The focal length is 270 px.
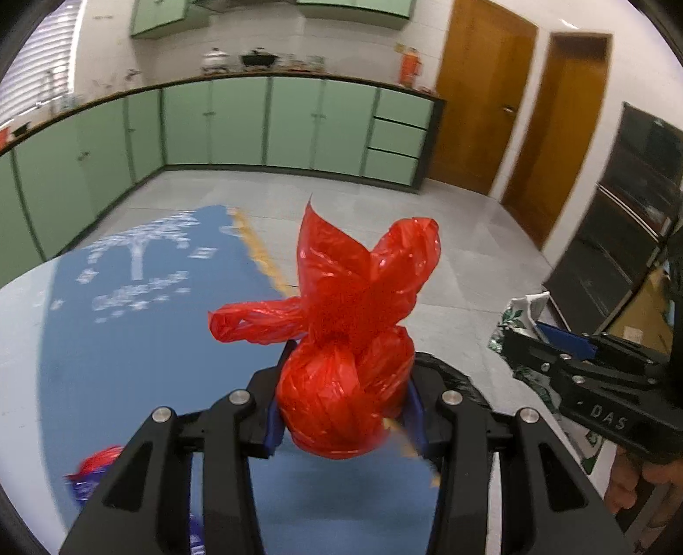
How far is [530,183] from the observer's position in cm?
200.4

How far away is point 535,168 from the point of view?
6.262 ft

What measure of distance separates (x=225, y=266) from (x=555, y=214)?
7.889 feet

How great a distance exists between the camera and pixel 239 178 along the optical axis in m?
1.76

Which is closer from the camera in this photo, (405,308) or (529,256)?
(405,308)

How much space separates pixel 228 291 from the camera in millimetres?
273

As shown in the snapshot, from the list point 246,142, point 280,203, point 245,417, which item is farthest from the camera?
point 246,142

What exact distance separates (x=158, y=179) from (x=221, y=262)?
2.07 metres

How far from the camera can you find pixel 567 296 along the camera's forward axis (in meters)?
1.01

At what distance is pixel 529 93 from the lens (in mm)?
1594

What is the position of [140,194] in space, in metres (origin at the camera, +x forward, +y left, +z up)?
(1.475, 1.455, 0.603)

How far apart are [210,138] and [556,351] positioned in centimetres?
221.1

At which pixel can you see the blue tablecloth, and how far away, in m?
[139,346], 0.199 m

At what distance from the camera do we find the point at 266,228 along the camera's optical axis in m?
1.31

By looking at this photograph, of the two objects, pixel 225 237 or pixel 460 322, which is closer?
pixel 225 237

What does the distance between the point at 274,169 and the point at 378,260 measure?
2015mm

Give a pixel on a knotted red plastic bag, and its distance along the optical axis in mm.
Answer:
(344, 346), 87 mm

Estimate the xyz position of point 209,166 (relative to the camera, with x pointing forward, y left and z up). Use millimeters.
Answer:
(1824, 1049, 885)

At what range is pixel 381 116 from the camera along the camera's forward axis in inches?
61.73
